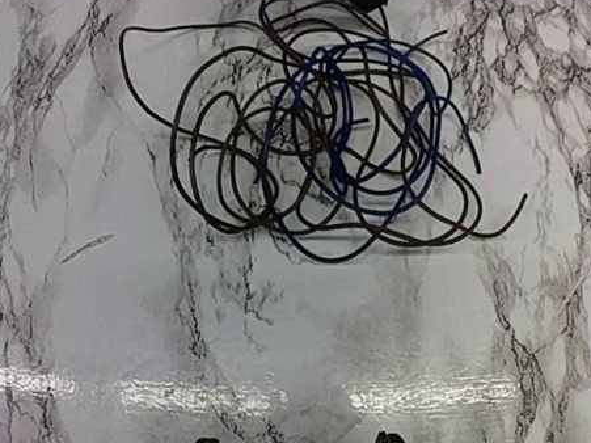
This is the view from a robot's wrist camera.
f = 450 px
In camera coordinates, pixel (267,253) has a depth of 18.4 centimeters.
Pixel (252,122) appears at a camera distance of 20.3 centimeters.
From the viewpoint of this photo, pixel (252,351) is 17.2 centimeters away.
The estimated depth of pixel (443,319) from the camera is 17.2 centimeters.
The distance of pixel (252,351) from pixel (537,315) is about 12.0 centimeters.
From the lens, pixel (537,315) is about 17.0 centimeters away.
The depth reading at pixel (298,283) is 17.9 centimeters.
